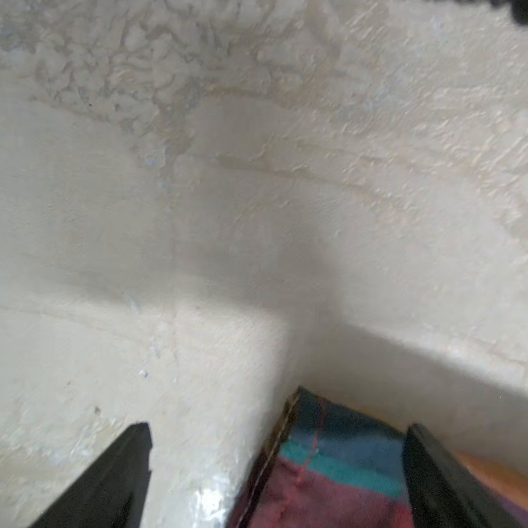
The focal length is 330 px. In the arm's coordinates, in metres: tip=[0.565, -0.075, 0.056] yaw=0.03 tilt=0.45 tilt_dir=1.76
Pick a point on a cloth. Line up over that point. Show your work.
Cloth: at (321, 500)
Going straight down, the gripper lands at: (278, 383)
Gap right in the image ~ 0.015 m
Gap up in the image ~ -0.028 m
Image right, in the arm's axes = (cos(yaw), sin(yaw)) = (cos(0.03), sin(0.03)) = (1.000, 0.030)
Image up, in the arm's axes = (-sin(yaw), cos(yaw)) = (-0.030, 1.000)
Move = gap right * image right + gap up * image up = 0.015 * (1.000, 0.030) + (-0.028) * (-0.030, 1.000) = (0.016, -0.028) m
Target = tip + move = (0.565, -0.075) + (0.016, -0.028) = (0.581, -0.103) m
Distance to move = sqrt(0.016**2 + (-0.028)**2) = 0.032 m
Lined up to begin with (within 0.02 m)? 0.032 >= 0.02, so no
